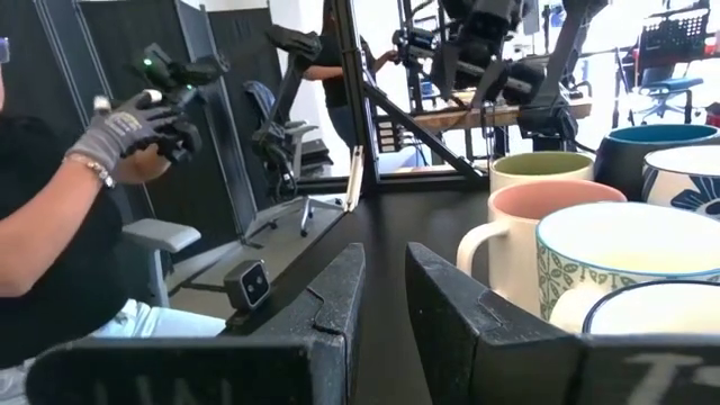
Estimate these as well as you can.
Input: What's the camera depth reading for the surface at (335, 311)? I need it in millimeters. Reply in plain English.
Output: 67 millimetres.
Input: How far away from the viewer does the surface at (469, 363) sit? I need it in millimeters. Reply in plain English.
Output: It's 62 millimetres away.
Input: What's the distance from my viewpoint to the surface at (665, 23)? I need it in millimeters. Reply in plain English.
Output: About 2340 millimetres from the camera.
Input: Estimate how far from the lens the surface at (464, 177) is. I need it in millimeters. Reply in plain English.
Output: Maybe 657 millimetres.
Input: How far does the camera sit from the surface at (450, 230)? I need it in millimeters. Reply in plain English.
Output: The surface at (450, 230) sits about 497 millimetres away.
Input: What's the depth to the surface at (694, 26)? I need it in millimeters. Reply in plain English.
Output: About 2290 millimetres.
Input: Where along the depth axis is the surface at (114, 316), counting from the camera? I need it in millimeters. Reply in plain English.
Output: It's 603 millimetres away.
